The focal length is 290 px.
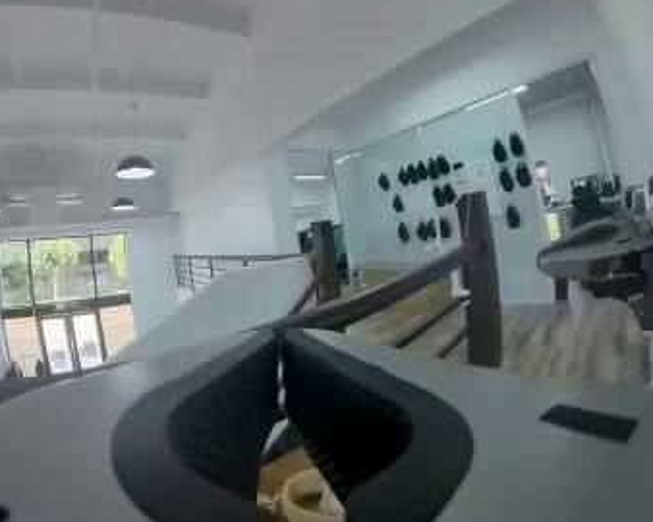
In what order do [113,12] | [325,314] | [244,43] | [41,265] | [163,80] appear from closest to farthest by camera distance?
[325,314] < [113,12] < [244,43] < [163,80] < [41,265]

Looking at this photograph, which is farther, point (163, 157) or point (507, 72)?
point (163, 157)

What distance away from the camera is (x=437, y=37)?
135.7 centimetres

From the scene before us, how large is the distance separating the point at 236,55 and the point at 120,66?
1633mm

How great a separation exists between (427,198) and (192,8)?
145.93 inches

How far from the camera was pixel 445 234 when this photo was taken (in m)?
3.752

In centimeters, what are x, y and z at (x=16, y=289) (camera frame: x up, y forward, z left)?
(-116.3, 479.4, 718.5)

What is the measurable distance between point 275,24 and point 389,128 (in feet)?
6.535

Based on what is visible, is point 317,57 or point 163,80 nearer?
point 317,57

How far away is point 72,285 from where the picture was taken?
5.532m

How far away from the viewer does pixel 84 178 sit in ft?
15.591

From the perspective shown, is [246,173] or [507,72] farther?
[246,173]

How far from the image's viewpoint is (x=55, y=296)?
534.1cm

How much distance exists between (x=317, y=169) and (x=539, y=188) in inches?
125.08

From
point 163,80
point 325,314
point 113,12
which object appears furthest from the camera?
point 163,80

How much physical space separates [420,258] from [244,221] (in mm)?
2514

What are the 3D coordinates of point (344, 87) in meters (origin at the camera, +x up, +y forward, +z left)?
(1.276, 1.944, -0.175)

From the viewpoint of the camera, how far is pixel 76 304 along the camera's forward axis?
5.669 meters

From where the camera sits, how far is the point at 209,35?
2.643 meters

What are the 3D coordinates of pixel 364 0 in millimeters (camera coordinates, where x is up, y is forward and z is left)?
(1816, 1584, -351)

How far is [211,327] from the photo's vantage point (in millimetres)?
1951

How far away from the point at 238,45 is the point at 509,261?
13.836 ft

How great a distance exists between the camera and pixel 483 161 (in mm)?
3147
